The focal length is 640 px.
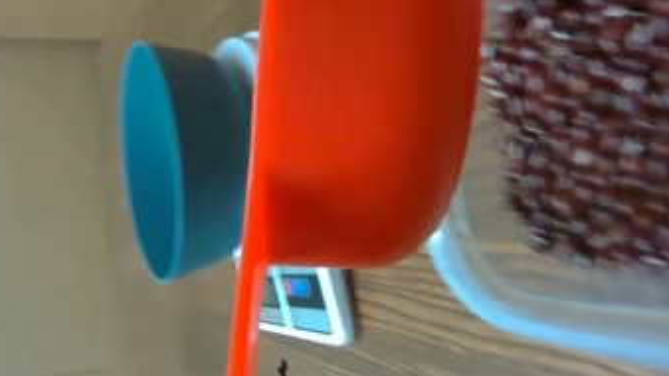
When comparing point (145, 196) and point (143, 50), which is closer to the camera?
point (143, 50)

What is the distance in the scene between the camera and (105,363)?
1.15 metres

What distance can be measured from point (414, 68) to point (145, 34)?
2.793ft

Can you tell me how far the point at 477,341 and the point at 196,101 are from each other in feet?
0.68

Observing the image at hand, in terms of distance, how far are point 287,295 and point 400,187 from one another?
0.38 meters

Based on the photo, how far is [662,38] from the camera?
0.19m

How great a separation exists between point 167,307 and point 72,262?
346 millimetres

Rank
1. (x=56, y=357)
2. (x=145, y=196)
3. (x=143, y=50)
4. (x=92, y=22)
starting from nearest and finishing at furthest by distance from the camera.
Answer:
(x=143, y=50) → (x=145, y=196) → (x=92, y=22) → (x=56, y=357)

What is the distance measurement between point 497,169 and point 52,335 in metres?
1.08

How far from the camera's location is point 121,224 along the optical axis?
113.3 cm

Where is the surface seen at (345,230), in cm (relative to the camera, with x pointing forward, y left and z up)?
(9.6, -0.1, -0.6)

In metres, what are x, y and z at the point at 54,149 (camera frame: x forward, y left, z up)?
(1.123, 0.512, 0.071)

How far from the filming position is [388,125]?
93mm

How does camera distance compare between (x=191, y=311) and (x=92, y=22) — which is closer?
(x=191, y=311)

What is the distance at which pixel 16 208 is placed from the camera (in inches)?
42.49

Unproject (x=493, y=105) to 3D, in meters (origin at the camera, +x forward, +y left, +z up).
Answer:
(0.224, -0.052, 0.027)

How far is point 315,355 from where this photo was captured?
1.536ft

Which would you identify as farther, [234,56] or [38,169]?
[38,169]

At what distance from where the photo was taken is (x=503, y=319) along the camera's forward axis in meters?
0.19

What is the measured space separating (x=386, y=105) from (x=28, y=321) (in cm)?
115.5

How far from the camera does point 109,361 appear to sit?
3.771ft

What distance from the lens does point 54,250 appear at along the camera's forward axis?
1.11 m

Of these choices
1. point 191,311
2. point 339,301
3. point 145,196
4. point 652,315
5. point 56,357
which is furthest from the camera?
point 56,357
